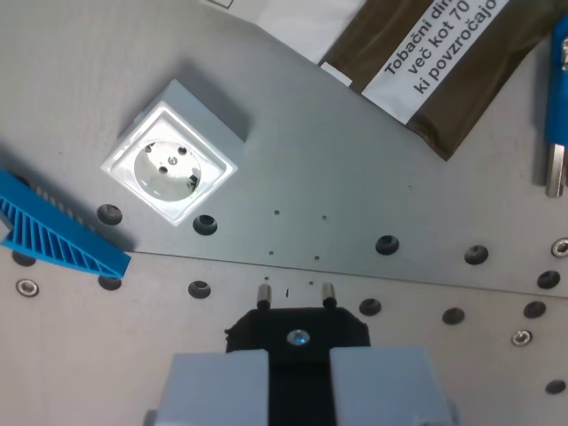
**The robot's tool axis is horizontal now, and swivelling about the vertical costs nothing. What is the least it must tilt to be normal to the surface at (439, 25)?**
61°.

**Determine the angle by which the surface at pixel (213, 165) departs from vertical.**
84°.

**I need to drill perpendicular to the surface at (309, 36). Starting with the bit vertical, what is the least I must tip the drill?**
11°.

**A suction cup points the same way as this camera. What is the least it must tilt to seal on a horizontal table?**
28°.

